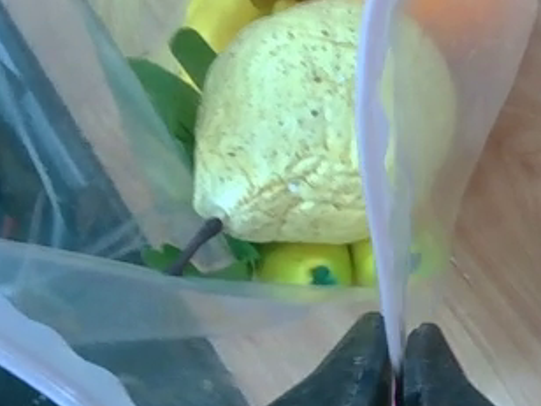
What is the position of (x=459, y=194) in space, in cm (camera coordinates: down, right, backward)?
(-0.4, 8.7, -33.7)

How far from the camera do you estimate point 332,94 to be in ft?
0.64

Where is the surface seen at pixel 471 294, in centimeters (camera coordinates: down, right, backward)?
(4.0, 8.9, -32.4)

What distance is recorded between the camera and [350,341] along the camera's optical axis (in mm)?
126

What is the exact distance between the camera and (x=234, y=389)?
0.36 meters

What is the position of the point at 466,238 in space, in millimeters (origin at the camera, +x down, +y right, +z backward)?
(16, 89, -332)

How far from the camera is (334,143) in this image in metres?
0.20

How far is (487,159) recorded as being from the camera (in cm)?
33.8

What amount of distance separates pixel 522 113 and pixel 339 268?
15.2cm

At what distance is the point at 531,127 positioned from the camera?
1.089 feet

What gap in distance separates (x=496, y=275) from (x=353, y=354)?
22.1 centimetres

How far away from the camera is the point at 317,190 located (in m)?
0.20

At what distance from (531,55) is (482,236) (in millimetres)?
90

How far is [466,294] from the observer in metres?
0.33

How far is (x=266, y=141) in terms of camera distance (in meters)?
0.20
